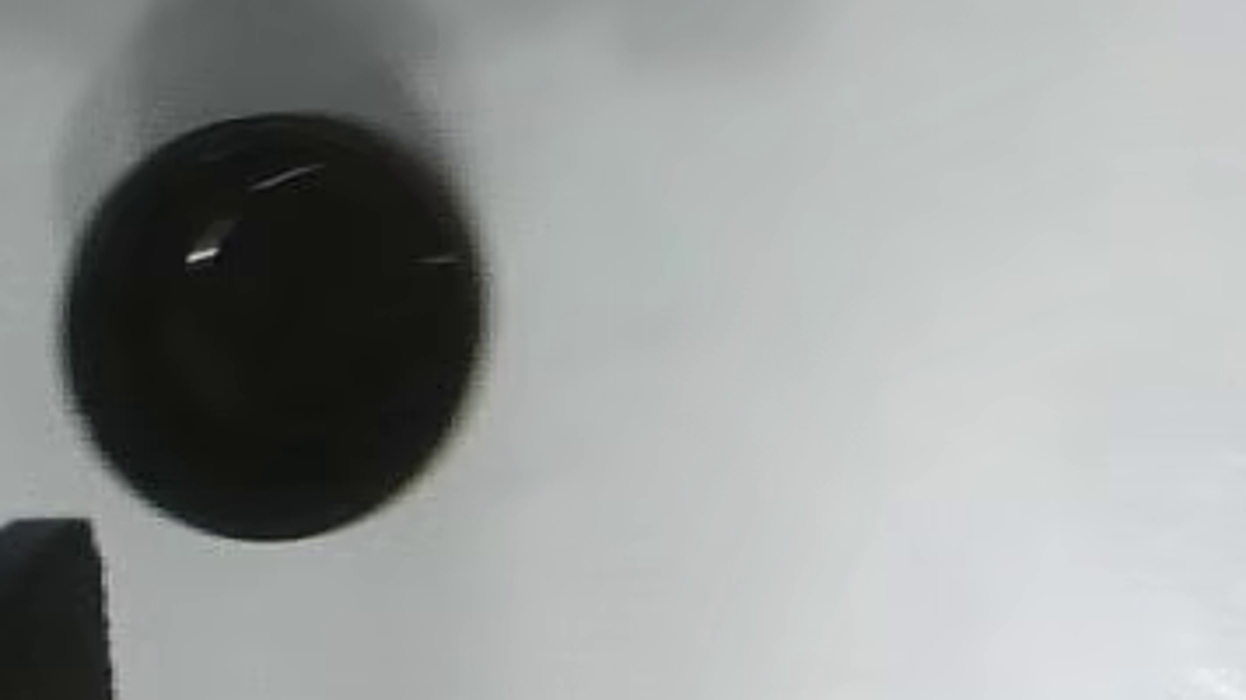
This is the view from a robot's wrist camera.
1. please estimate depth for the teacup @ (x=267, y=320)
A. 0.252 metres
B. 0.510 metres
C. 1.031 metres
A. 0.252 metres
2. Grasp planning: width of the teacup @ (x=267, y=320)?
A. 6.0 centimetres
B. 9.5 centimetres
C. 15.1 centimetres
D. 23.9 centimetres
A. 6.0 centimetres
